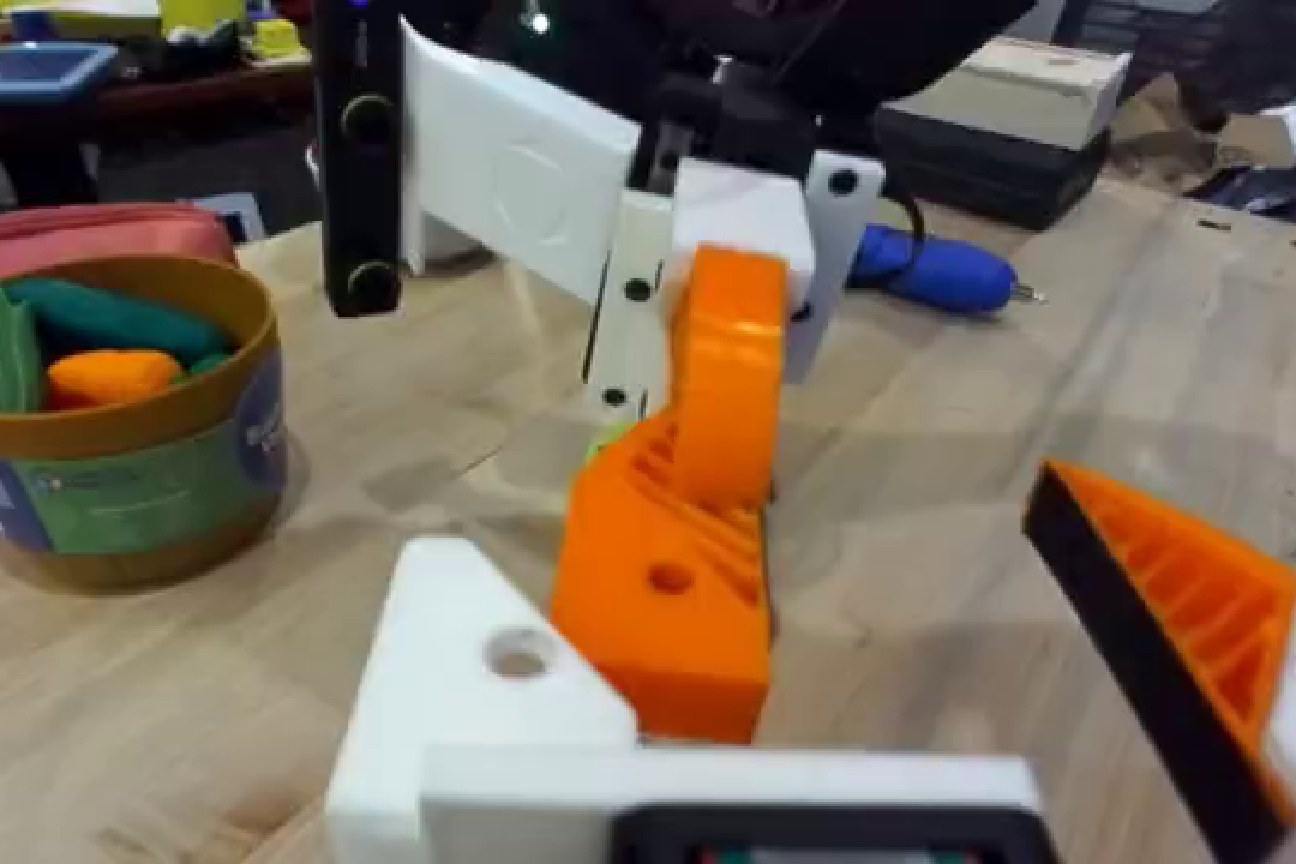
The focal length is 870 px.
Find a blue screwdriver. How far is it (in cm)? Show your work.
Location: (958, 279)
Endpoints: (943, 307), (959, 244)
Size in the image = √((959 − 943)² + (307 − 244)²) = 65 px
True size ≈ 4.4 cm
Distance from the camera = focal length × true size / size in the image = 870 × 4.4 / 65 = 58.9 cm
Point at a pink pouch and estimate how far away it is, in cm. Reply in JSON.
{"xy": [20, 241], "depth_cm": 45.4}
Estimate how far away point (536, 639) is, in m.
0.136
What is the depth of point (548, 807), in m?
0.099
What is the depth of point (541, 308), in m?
0.599
